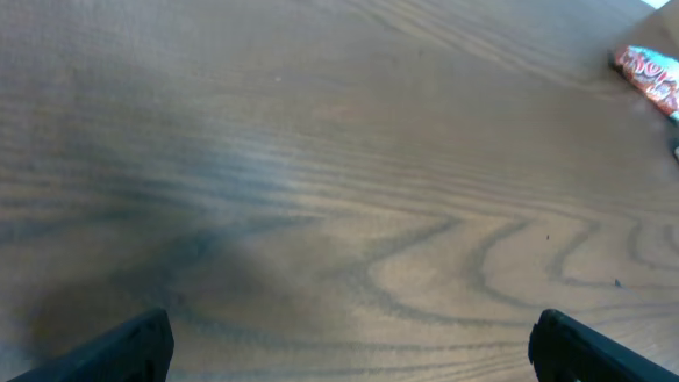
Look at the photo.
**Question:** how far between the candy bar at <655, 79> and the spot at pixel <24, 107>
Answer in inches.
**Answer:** Approximately 29.0 inches.

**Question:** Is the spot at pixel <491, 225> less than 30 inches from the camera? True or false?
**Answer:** True

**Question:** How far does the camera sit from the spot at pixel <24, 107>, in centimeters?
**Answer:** About 18.0 centimeters.

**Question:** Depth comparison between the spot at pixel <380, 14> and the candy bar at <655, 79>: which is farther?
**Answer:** It would be the candy bar at <655, 79>.

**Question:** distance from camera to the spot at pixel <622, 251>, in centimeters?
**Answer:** Looks like 37.9 centimeters.

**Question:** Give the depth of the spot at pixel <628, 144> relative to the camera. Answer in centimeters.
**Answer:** I'd estimate 48.7 centimeters.

